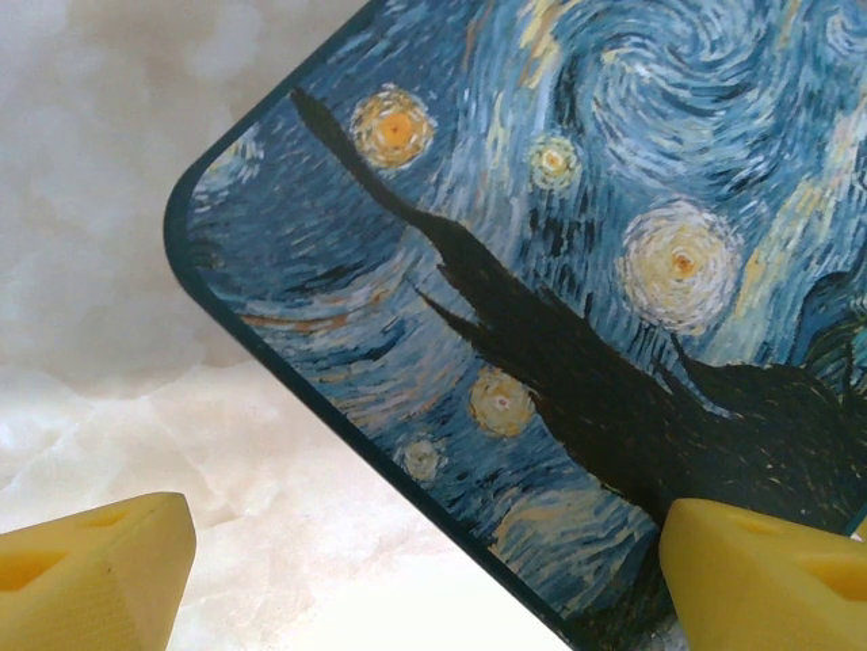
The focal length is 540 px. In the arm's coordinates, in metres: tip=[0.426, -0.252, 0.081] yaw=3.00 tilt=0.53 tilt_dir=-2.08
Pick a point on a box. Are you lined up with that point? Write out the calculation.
Box: at (569, 271)
Going straight down, the gripper lands at: (429, 524)
Gap right in the image ≈ 0.025 m
Gap up in the image ≈ 0.045 m
Image right, in the arm's axes = (cos(yaw), sin(yaw)) = (cos(3.00), sin(3.00)) = (-0.990, 0.141)
Image up, in the arm's axes = (-sin(yaw), cos(yaw)) = (-0.141, -0.990)
Move = gap right · image right + gap up · image up = 0.025 · (-0.990, 0.141) + 0.045 · (-0.141, -0.990) = (-0.031, -0.041) m
Goal = tip + move = (0.426, -0.252) + (-0.031, -0.041) = (0.395, -0.293) m
Length of the move = √((-0.031)² + (-0.041)²) = 0.051 m
Lined up (within 0.02 m)? 0.051 ≥ 0.02, so no
